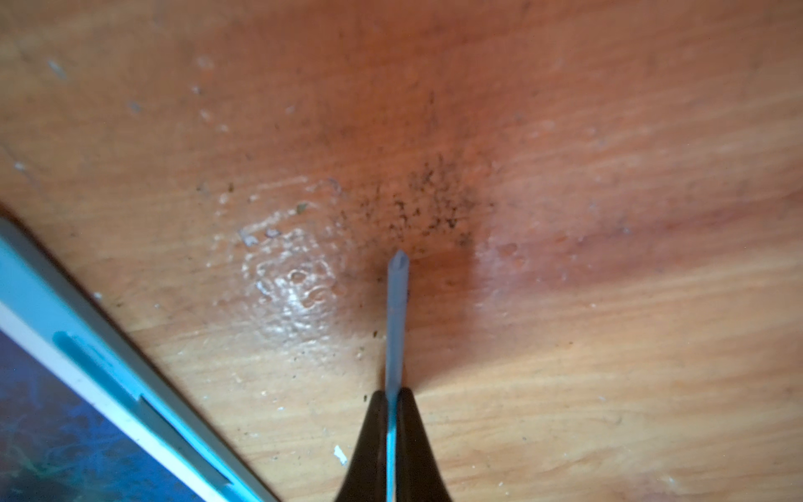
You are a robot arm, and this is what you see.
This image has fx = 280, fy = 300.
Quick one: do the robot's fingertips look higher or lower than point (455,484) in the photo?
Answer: Higher.
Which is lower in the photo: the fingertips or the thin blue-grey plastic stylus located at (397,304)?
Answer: The fingertips.
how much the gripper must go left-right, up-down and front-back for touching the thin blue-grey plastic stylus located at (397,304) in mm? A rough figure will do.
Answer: 0 mm to the right, 39 mm up, 1 mm forward.
